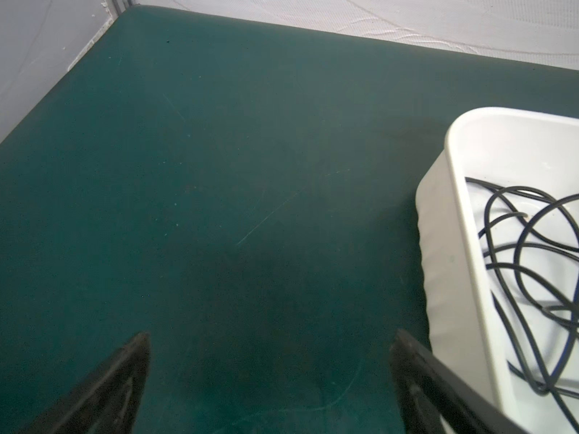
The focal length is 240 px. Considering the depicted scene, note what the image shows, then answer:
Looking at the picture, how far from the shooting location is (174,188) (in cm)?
20.4

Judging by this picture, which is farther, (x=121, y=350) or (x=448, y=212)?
(x=448, y=212)

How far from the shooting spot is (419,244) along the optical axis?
20.3 cm

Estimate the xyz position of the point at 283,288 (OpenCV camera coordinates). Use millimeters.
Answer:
(-5, 48, 176)

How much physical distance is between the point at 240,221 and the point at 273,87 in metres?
0.17

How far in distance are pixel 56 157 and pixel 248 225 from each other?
192 millimetres

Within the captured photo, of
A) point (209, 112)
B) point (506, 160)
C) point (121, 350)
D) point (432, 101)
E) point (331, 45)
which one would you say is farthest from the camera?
point (331, 45)

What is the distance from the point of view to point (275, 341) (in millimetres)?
161

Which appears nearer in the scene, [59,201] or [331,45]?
[59,201]

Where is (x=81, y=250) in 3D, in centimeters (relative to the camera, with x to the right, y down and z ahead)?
(-15.8, 2.4, 17.1)

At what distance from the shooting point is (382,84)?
11.67 inches

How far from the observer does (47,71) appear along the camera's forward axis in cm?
26.3

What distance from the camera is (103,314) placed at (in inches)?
6.09

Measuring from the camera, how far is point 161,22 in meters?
0.32

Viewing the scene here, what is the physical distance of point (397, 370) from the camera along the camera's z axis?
0.316ft

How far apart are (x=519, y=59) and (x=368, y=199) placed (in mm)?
340

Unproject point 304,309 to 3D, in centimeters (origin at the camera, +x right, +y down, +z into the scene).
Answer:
(0.9, 6.0, 17.1)

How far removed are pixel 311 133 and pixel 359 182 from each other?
0.07 m

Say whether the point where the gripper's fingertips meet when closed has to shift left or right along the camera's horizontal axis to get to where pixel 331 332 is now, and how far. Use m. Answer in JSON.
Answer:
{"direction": "right", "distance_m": 0.036}

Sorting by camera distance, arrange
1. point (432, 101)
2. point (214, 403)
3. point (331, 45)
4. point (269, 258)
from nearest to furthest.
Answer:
point (214, 403) → point (269, 258) → point (432, 101) → point (331, 45)

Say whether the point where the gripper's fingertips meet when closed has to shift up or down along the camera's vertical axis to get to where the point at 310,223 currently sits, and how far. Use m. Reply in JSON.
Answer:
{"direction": "up", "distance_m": 0.044}

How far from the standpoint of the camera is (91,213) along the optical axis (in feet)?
0.61

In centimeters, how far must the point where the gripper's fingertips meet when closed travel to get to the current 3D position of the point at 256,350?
7.1

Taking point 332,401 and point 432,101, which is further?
point 432,101

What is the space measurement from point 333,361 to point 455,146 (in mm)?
150

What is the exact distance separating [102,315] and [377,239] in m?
0.21

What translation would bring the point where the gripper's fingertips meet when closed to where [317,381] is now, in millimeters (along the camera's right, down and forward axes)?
(26, 46, 59)
